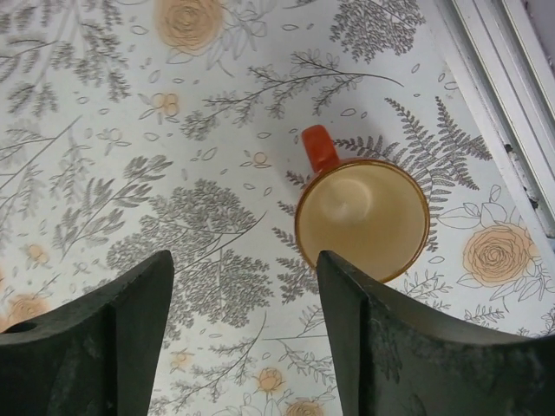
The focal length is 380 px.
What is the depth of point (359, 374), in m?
0.095
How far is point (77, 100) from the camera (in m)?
0.237
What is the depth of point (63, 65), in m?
0.232
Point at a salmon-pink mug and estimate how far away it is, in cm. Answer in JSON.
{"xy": [361, 218], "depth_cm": 22.8}
